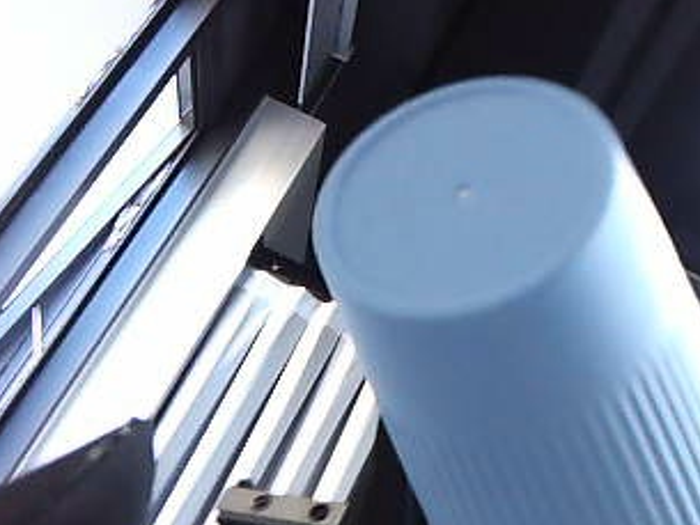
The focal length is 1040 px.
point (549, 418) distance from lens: 196 mm
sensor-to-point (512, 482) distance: 205 mm
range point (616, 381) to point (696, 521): 37 mm
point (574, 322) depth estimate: 189 mm
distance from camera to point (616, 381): 194 mm
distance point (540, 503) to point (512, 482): 7 mm
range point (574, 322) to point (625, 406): 21 mm
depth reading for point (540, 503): 205 mm
